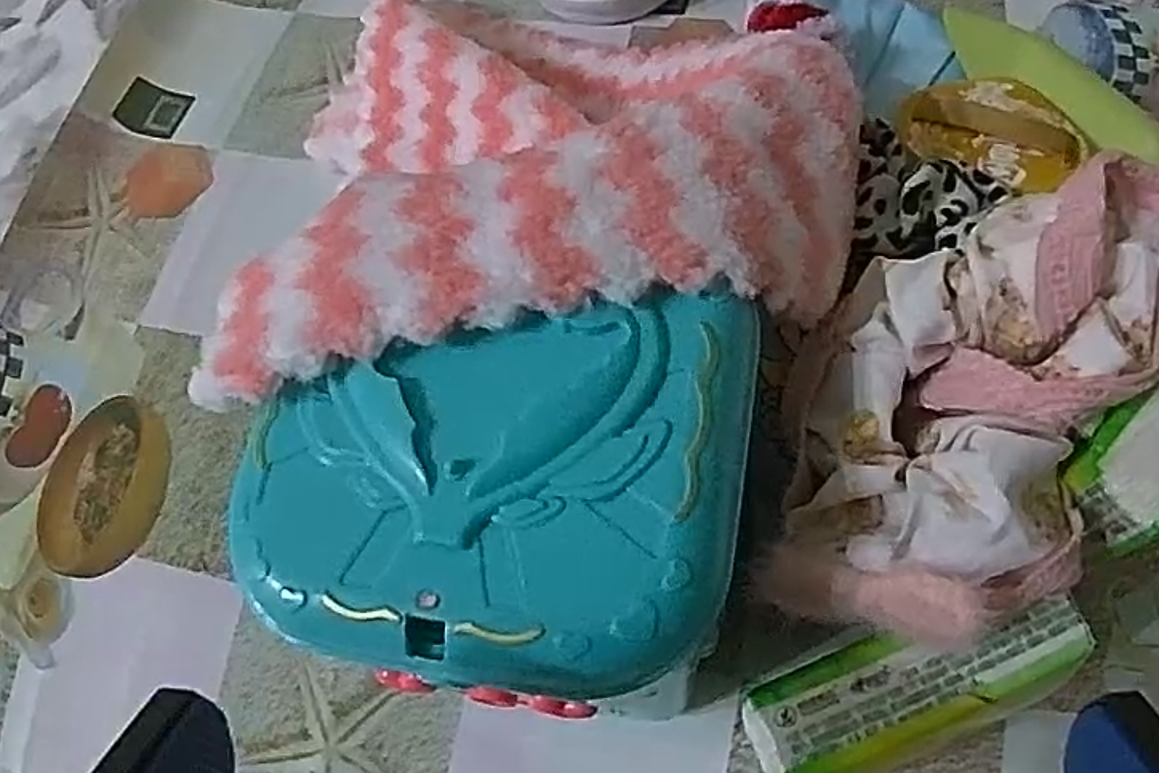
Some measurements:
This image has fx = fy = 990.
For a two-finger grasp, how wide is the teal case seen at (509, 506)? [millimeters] 57 mm, roughly.
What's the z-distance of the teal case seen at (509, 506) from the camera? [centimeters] Approximately 14.6 cm.
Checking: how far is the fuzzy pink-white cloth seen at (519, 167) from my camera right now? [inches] 6.6 in.
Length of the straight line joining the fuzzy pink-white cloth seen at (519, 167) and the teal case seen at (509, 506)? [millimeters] It comes to 62 mm.
